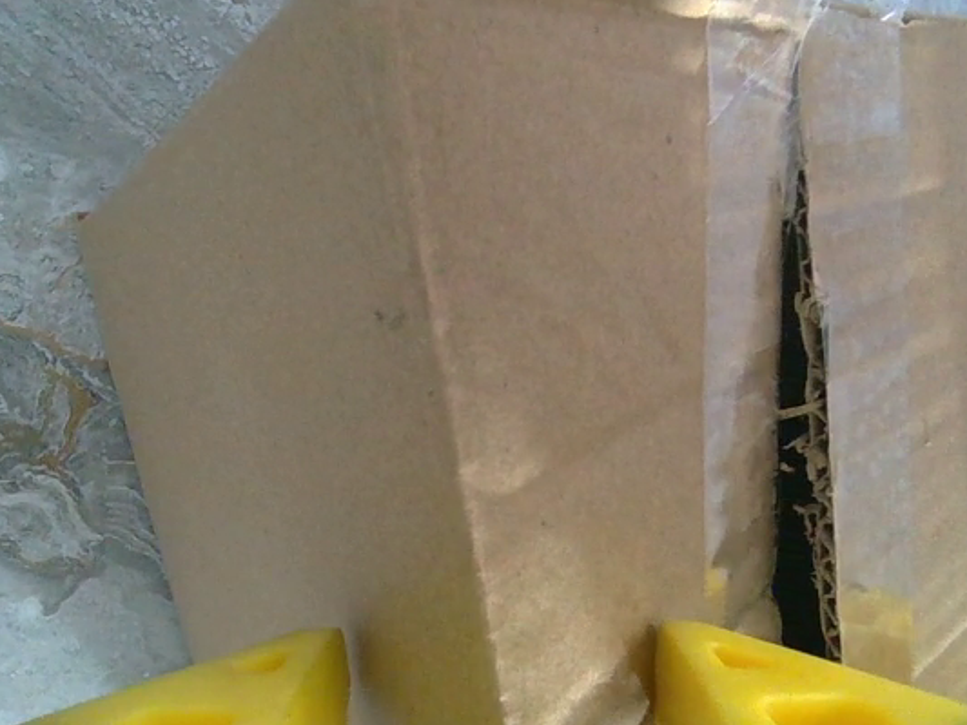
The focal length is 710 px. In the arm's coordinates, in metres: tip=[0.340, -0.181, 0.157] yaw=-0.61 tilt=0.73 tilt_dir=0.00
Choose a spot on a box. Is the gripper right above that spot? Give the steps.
Box: pixel (436, 285)
Spot straight below the gripper: (494, 663)
Gap right in the image ≈ -0.018 m
Gap up in the image ≈ 0.046 m
Image right, in the arm's axes = (cos(yaw), sin(yaw)) = (cos(-0.61), sin(-0.61)) = (0.820, -0.573)
Image up, in the arm's axes = (-sin(yaw), cos(yaw)) = (0.573, 0.820)
Move = gap right · image right + gap up · image up = -0.018 · (0.820, -0.573) + 0.046 · (0.573, 0.820) = (0.012, 0.048) m
New position = tip + move = (0.340, -0.181) + (0.012, 0.048) = (0.352, -0.133) m
Length of the move = √(0.012² + 0.048²) = 0.049 m
Lined up (within 0.02 m)? 0.049 ≥ 0.02, so no
